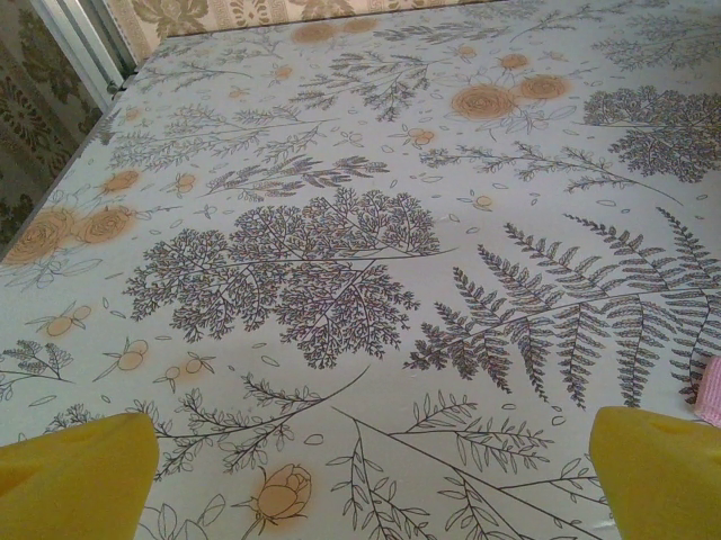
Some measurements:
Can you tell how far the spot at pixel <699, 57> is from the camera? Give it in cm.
28.3 centimeters

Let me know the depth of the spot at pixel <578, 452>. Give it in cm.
14.6 centimeters

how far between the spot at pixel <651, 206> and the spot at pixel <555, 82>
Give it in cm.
12.0 centimeters

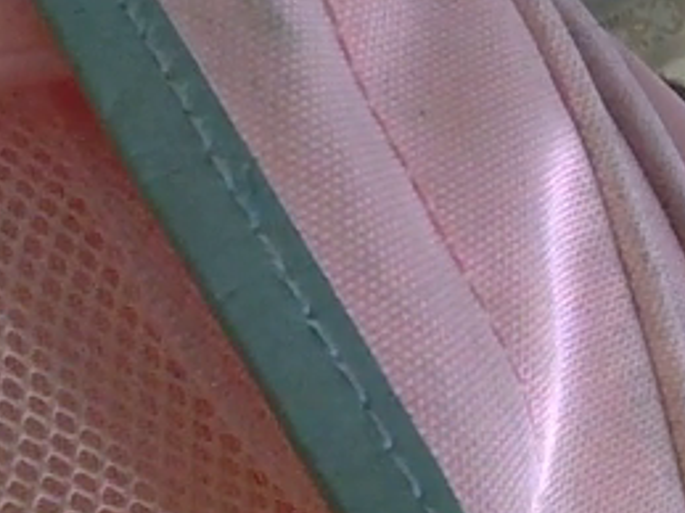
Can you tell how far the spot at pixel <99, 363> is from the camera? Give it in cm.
10.2 centimeters

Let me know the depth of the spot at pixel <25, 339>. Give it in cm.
10.2 centimeters

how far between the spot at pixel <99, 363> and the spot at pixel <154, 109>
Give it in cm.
3.2 centimeters

